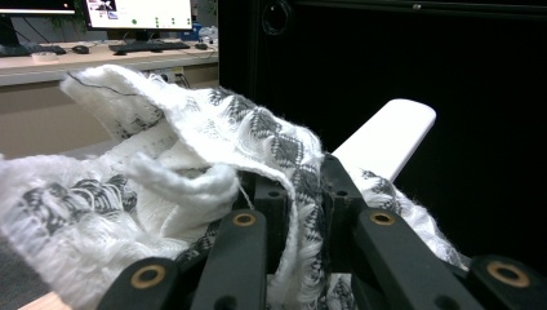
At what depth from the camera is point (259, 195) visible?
0.079 m

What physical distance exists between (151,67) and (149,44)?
29.6 centimetres

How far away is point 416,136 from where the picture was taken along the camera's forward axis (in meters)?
0.183

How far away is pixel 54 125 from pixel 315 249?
1621 mm

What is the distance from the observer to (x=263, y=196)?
78 millimetres

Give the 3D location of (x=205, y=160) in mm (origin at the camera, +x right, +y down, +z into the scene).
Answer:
(-21, 2, 88)

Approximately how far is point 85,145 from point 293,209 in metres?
1.688

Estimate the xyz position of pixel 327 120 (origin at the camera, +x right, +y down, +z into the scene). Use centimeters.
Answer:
(26.1, -17.0, 137.1)

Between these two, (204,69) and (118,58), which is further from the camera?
(204,69)

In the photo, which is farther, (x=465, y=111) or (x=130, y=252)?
(x=465, y=111)

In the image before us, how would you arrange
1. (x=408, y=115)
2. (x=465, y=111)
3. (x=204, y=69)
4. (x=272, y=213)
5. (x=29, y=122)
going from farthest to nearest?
(x=204, y=69) → (x=29, y=122) → (x=465, y=111) → (x=408, y=115) → (x=272, y=213)

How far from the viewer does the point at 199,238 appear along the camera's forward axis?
92 mm

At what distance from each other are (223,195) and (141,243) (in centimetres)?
3.0

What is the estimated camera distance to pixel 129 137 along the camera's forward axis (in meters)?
0.110

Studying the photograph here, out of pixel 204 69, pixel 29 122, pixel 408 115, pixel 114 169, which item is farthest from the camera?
pixel 204 69

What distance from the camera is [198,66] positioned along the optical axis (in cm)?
165.8

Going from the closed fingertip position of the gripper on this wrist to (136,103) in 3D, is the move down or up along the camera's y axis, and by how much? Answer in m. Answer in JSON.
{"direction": "up", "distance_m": 0.026}

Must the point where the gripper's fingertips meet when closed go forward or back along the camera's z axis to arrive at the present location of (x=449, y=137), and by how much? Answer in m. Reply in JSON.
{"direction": "forward", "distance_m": 0.923}

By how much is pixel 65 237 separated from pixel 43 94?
1.514m

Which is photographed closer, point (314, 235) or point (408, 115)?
point (314, 235)

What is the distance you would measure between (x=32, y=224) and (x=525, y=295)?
0.391 feet

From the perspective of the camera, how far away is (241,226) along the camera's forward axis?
69 mm

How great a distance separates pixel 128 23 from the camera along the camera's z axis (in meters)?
1.651

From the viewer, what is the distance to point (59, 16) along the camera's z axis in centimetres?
146.9

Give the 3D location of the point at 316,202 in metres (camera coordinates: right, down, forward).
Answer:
(0.013, 0.014, 0.084)

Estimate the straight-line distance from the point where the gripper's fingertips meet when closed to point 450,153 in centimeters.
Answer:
114.8

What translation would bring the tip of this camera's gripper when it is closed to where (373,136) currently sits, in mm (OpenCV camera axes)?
(55, -20, 67)
